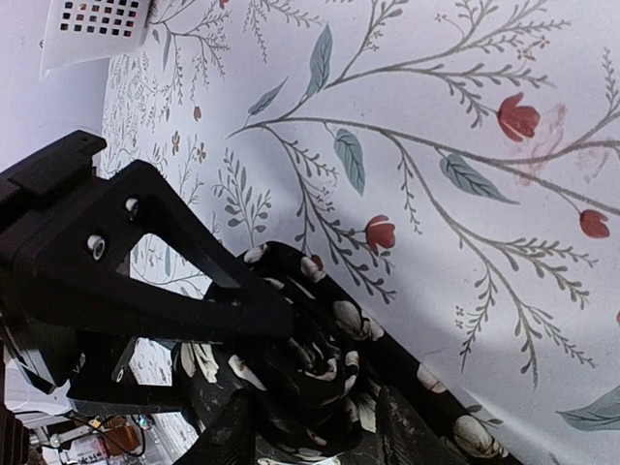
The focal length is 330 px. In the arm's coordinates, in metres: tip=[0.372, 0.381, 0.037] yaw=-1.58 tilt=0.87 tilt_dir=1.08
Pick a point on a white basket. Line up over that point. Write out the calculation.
White basket: pixel (84, 29)
Where the gripper would land: (315, 399)
Gap right in the image ≈ -0.243 m
Gap up in the image ≈ 0.233 m
Image right, in the arm's axes = (cos(yaw), sin(yaw)) = (cos(-1.58), sin(-1.58)) = (-0.009, -1.000)
Image up, in the arm's axes = (-sin(yaw), cos(yaw)) = (1.000, -0.009)
Move = gap right * image right + gap up * image up = -0.243 * (-0.009, -1.000) + 0.233 * (1.000, -0.009) = (0.235, 0.241) m
Target = tip + move = (0.372, 0.381) + (0.235, 0.241) = (0.607, 0.622) m
Length of the move = sqrt(0.235^2 + 0.241^2) = 0.337 m
Lined up before the move (within 0.02 m)? 0.337 >= 0.02, so no
